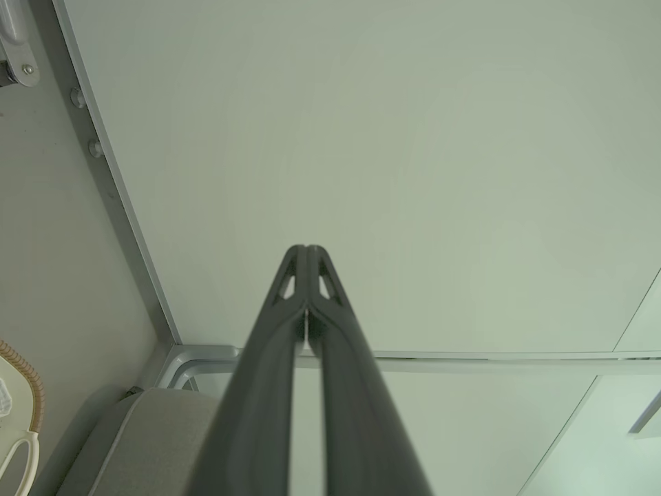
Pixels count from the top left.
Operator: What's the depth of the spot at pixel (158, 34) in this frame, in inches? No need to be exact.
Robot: Depth: 20 in.
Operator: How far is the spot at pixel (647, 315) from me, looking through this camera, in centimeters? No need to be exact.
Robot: The spot at pixel (647, 315) sits about 80 cm away.
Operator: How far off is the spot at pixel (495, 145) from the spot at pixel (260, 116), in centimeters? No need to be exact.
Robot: Estimated: 41 cm.
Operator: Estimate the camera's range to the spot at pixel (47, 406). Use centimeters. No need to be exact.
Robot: I'd say 54 cm.
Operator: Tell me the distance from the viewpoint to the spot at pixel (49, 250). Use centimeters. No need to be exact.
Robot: Around 55 cm.
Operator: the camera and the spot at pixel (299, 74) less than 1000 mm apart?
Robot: Yes.
